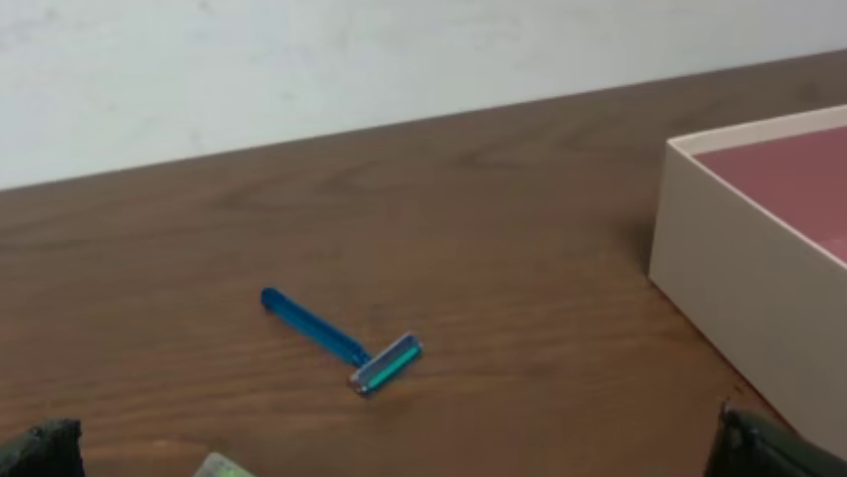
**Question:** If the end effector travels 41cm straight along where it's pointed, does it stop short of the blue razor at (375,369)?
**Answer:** No

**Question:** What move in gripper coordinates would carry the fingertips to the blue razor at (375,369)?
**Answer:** 0.4cm to the left, 14.5cm down and 19.6cm forward

